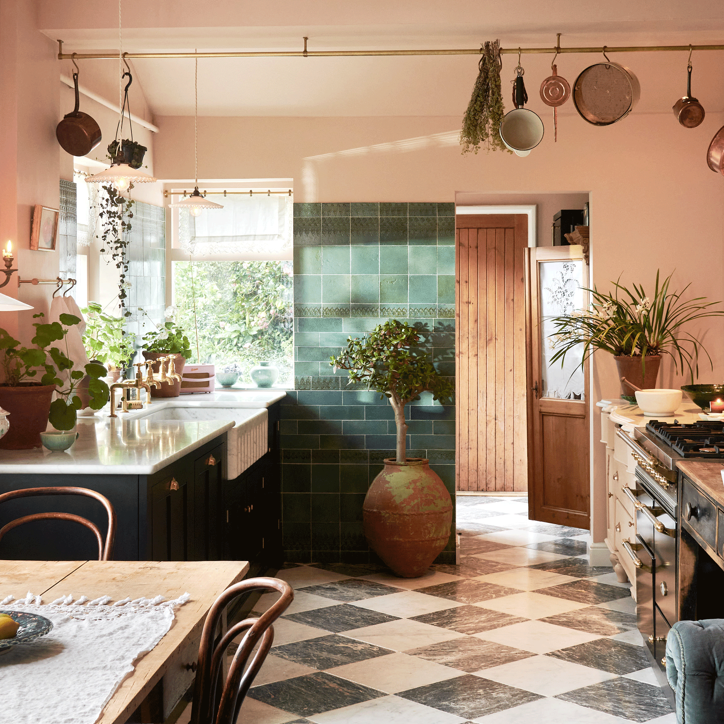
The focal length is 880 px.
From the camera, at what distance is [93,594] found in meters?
1.97

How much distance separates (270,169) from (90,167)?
1.11 m

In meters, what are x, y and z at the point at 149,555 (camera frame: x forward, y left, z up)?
(2.99, 0.72, -0.66)

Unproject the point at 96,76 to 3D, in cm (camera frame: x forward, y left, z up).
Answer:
(457, 137, 147)

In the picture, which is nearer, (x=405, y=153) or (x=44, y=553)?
(x=44, y=553)

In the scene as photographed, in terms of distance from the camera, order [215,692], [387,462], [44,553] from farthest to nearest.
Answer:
[387,462] > [44,553] > [215,692]

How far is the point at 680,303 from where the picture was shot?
5101mm

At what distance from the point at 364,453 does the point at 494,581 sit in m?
1.08

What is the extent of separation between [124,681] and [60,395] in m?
2.65

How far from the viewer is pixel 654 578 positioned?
11.2 ft

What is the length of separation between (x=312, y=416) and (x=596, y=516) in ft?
5.96

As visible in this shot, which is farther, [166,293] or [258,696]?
[166,293]

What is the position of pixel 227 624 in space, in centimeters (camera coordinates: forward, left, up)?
(406, 62, -122)

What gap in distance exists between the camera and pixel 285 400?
5.38 meters

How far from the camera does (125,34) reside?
12.6 ft

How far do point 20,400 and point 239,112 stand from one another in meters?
2.61

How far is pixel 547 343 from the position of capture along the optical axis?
236 inches

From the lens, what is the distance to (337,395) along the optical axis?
210 inches

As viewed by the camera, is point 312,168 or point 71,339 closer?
point 71,339

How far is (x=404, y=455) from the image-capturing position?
5.09 metres

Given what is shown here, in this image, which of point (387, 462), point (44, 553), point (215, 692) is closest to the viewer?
point (215, 692)

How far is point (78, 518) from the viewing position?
2.55 m

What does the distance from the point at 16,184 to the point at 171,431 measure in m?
1.19
